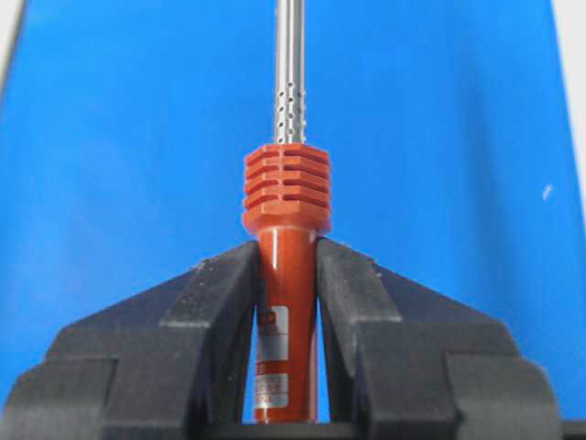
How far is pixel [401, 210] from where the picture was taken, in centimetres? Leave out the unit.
24.8
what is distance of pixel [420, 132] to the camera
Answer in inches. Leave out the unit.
10.2
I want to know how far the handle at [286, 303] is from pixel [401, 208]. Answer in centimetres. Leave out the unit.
11.4
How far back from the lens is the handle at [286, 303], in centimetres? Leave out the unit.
14.8
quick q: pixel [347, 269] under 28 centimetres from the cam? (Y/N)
Y.
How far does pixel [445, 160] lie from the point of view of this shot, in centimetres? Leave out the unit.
25.1
